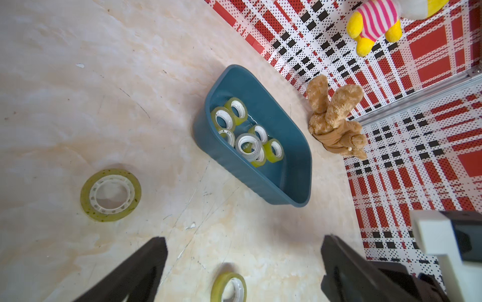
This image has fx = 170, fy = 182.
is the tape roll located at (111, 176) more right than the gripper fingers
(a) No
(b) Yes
(a)
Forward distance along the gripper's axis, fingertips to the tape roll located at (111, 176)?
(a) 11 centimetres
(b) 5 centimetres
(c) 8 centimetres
(c)
